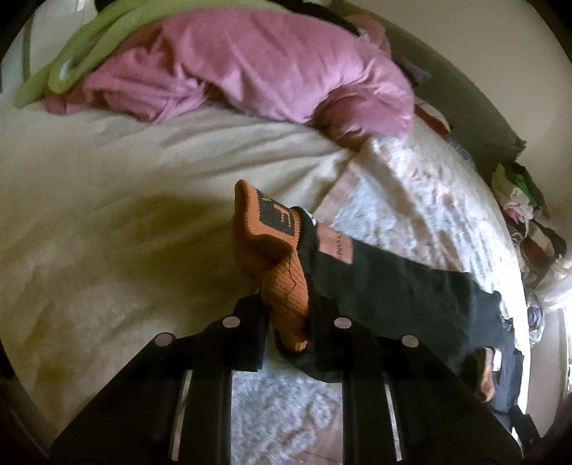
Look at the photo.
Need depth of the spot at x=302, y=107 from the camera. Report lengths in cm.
Looking through the camera, the spot at x=302, y=107 is about 30.2 centimeters away.
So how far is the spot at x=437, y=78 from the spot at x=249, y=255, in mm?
The real-world distance between the spot at x=437, y=78 and the spot at x=249, y=255 is approximately 1980 millimeters.
